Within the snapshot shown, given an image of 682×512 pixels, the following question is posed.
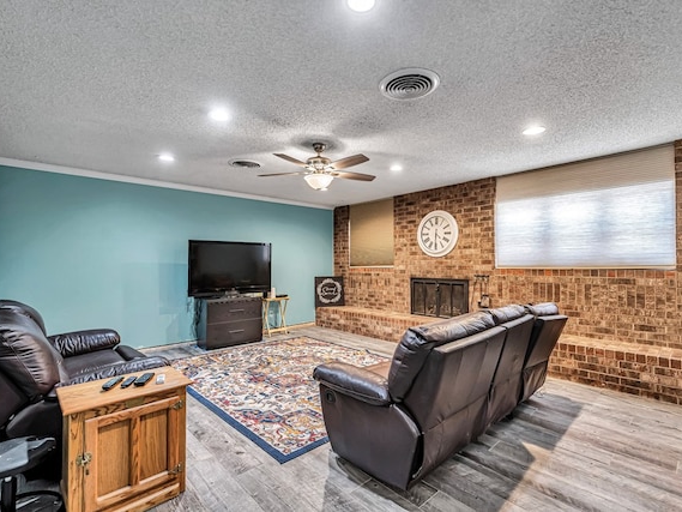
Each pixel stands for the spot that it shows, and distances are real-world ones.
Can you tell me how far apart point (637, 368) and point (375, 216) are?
449cm

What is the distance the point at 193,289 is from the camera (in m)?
5.27

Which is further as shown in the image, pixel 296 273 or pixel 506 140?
pixel 296 273

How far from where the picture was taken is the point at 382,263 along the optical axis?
656 centimetres

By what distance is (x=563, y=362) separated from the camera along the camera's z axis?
12.5 feet

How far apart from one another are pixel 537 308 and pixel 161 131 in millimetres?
3650

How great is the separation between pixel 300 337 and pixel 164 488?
4.08 meters

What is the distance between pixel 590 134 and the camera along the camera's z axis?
3213 mm

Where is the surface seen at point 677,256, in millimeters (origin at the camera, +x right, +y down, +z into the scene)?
(3446, 1, 3418)

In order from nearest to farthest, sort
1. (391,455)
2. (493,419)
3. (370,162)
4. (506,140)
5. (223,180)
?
(391,455) < (493,419) < (506,140) < (370,162) < (223,180)

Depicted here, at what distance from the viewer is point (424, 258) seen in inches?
230

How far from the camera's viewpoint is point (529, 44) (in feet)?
6.13

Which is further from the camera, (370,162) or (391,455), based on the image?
(370,162)

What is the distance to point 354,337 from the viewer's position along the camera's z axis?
19.9 feet

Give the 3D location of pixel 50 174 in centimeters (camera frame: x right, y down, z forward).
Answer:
(-364, -103, 446)

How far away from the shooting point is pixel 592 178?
13.1ft

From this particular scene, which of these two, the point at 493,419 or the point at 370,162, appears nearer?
the point at 493,419

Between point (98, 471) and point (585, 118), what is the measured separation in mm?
4083

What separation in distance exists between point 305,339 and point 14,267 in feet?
12.6

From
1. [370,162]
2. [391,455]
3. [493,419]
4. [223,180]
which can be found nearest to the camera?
[391,455]

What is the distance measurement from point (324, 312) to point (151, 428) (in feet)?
16.8

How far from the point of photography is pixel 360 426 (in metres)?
2.10

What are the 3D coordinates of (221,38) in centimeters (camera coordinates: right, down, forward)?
(-64, -116, 187)
